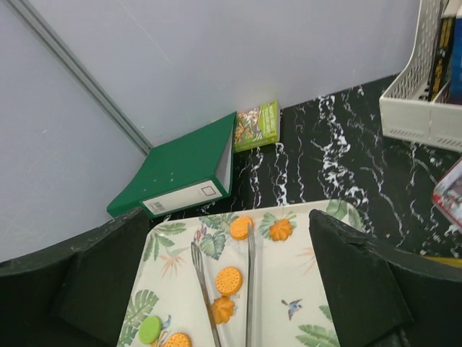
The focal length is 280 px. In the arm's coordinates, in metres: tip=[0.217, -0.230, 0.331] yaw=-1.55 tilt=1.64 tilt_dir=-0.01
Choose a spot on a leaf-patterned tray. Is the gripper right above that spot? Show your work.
Leaf-patterned tray: at (291, 310)
Where the gripper would land: below the image
Error right in the image ≈ -0.049 m
Error up in the image ≈ 0.057 m
Image right, in the arm's axes = (cos(yaw), sin(yaw)) = (cos(-1.55), sin(-1.55)) = (0.021, -1.000)
Image up, in the arm's axes = (-sin(yaw), cos(yaw)) = (1.000, 0.021)
Move = error right × image right + error up × image up = -0.049 × (0.021, -1.000) + 0.057 × (1.000, 0.021) = (0.056, 0.050) m
Target = tip + move = (0.217, -0.230) + (0.056, 0.050) = (0.273, -0.180) m
Distance to move = √(0.056² + 0.050²) = 0.075 m
Lined up (within 0.02 m)? 0.075 ≥ 0.02, so no
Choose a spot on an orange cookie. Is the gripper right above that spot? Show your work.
Orange cookie: at (228, 281)
Where the gripper would land: below the image
Error right in the image ≈ -0.146 m
Error up in the image ≈ 0.113 m
Image right, in the arm's axes = (cos(yaw), sin(yaw)) = (cos(-1.55), sin(-1.55)) = (0.021, -1.000)
Image up, in the arm's axes = (-sin(yaw), cos(yaw)) = (1.000, 0.021)
Move = error right × image right + error up × image up = -0.146 × (0.021, -1.000) + 0.113 × (1.000, 0.021) = (0.110, 0.148) m
Target = tip + move = (0.217, -0.230) + (0.110, 0.148) = (0.327, -0.082) m
Distance to move = √(0.110² + 0.148²) = 0.184 m
Lined up (within 0.02 m)? 0.184 ≥ 0.02, so no
